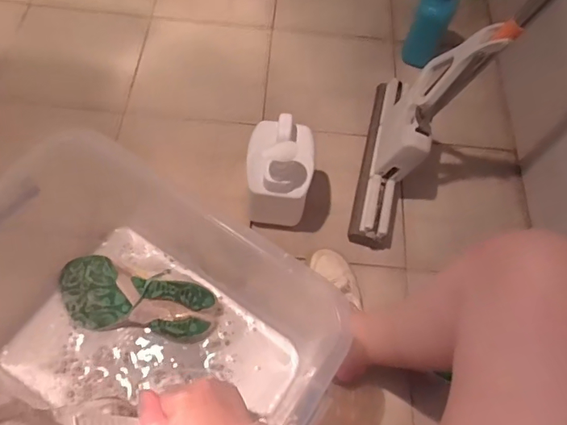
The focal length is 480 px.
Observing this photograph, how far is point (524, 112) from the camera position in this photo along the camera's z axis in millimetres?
1235

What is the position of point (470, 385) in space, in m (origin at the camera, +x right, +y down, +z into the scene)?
(0.172, 0.159, 0.447)

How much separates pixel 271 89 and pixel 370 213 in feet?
1.275

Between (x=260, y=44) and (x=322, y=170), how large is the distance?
367 mm

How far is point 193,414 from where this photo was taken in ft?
1.318

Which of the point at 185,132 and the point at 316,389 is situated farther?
the point at 185,132

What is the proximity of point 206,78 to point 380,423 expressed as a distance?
0.791 metres

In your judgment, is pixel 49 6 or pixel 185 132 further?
pixel 49 6

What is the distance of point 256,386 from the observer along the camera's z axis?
2.400 feet

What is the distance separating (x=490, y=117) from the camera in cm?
101.9

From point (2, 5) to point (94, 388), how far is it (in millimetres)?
977

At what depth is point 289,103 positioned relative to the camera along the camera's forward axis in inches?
41.98

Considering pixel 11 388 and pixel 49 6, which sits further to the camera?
pixel 49 6

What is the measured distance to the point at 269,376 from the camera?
0.739 meters

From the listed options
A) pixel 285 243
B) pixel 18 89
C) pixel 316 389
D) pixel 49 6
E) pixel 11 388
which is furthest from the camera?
pixel 49 6

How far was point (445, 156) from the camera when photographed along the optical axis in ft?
3.341

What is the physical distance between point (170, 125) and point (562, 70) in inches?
33.62

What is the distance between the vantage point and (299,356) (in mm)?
751

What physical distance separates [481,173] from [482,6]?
0.580m

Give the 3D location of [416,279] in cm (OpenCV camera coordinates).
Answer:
(24.7, 12.4, 90.1)

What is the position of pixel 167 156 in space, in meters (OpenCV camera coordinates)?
(-0.243, -0.116, 0.993)

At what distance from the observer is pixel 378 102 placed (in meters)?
1.043

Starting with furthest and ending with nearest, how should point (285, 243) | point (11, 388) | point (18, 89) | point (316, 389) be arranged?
point (18, 89)
point (285, 243)
point (11, 388)
point (316, 389)
